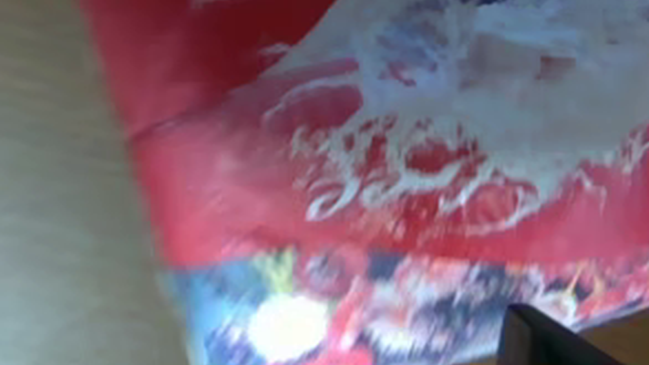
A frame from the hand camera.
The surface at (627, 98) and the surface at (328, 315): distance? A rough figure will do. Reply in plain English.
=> I get 7 centimetres.
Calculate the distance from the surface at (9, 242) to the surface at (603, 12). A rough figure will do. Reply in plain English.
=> About 14 centimetres, straight-line.
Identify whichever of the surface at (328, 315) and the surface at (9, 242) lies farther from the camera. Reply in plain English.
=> I'd go with the surface at (9, 242).
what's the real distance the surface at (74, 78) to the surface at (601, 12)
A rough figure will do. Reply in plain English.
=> Around 12 centimetres, point to point.
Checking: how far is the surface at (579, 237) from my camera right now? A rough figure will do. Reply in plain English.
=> The camera is 16 centimetres from the surface at (579, 237).
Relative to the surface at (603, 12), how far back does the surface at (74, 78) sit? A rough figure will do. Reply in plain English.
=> The gap is 2 centimetres.
